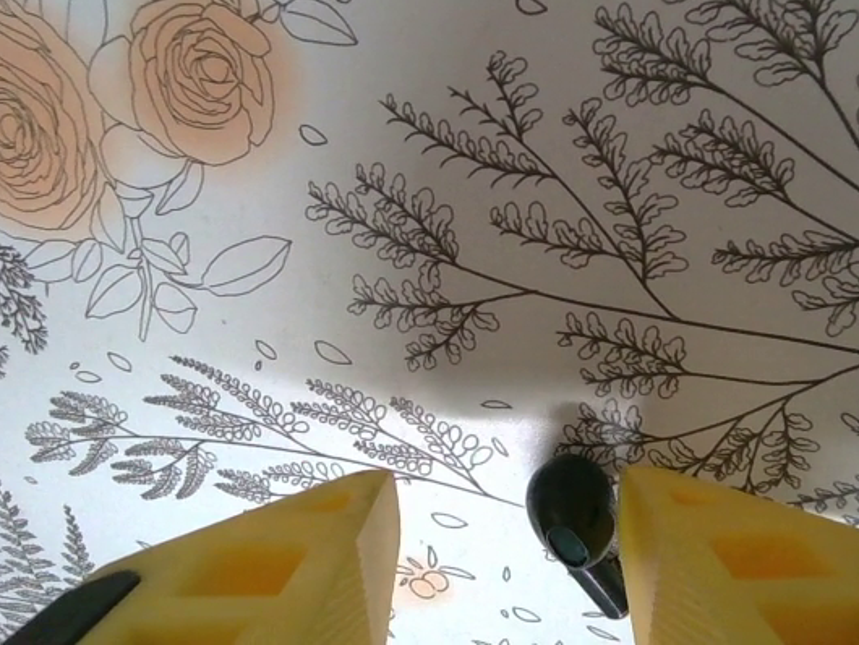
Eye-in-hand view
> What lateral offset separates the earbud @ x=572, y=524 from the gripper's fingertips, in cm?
Right 1.0 cm.
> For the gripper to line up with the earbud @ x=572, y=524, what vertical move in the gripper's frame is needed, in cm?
Down 0.5 cm.
